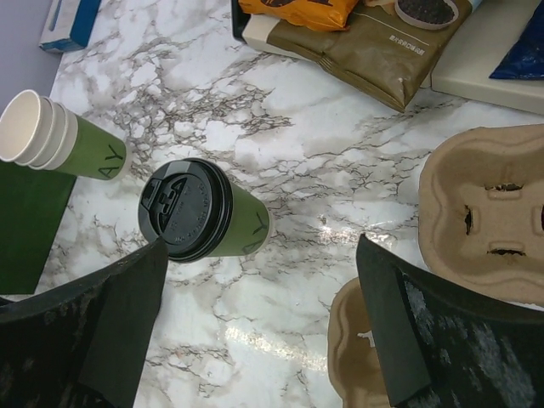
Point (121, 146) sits 0.478 m from the camera.
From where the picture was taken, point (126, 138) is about 0.514 m away.
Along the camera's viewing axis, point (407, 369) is 0.096 m out.
